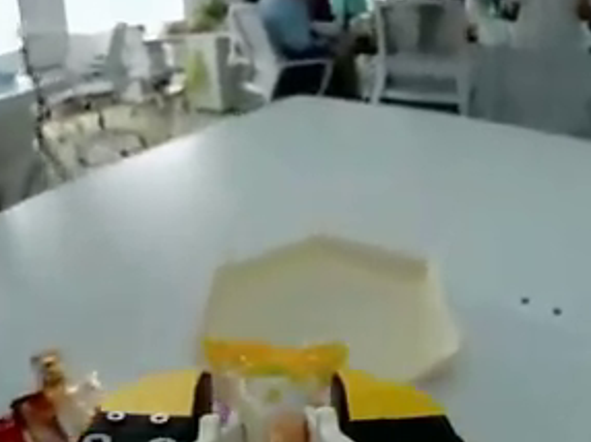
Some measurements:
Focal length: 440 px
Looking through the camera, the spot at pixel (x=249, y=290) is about 40.0 centimetres away.
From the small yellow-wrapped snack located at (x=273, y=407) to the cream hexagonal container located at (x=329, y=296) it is 28.1 centimetres.
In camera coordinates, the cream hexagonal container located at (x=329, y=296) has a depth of 39.7 centimetres.
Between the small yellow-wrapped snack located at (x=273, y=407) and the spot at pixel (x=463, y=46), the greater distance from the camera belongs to the spot at pixel (x=463, y=46).
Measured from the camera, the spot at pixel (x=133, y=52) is 377.2 centimetres away.
